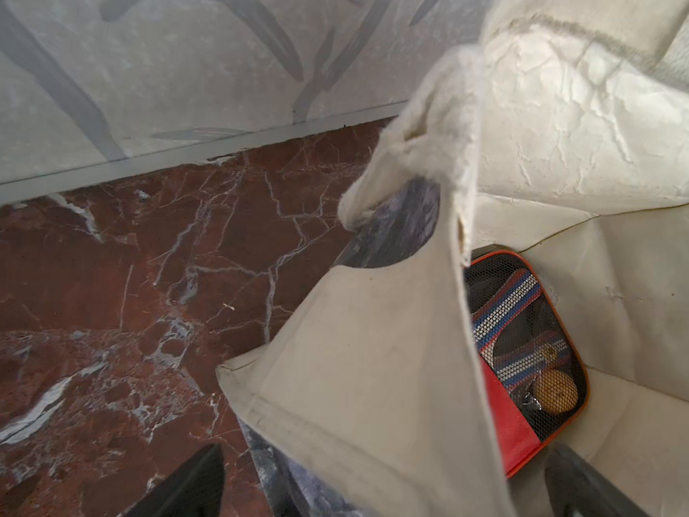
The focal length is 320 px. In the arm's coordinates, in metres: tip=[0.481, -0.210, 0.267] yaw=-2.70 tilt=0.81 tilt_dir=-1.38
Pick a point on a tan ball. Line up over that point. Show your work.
Tan ball: at (555, 390)
Spot straight below the gripper: (321, 412)
Offset right in the picture ≈ 0.217 m
Offset up in the picture ≈ 0.019 m
Picture right, in the arm's axes = (cos(yaw), sin(yaw)) = (cos(-2.70), sin(-2.70)) = (-0.904, -0.427)
Picture up, in the arm's axes = (-sin(yaw), cos(yaw)) = (0.427, -0.904)
Move = offset right × picture right + offset up × picture up = 0.217 × (-0.904, -0.427) + 0.019 × (0.427, -0.904) = (-0.188, -0.110) m
Target = tip + move = (0.481, -0.210) + (-0.188, -0.110) = (0.293, -0.320) m
Length of the move = √((-0.188)² + (-0.110)²) = 0.218 m
Lined up already (within 0.02 m)? 0.218 ≥ 0.02, so no
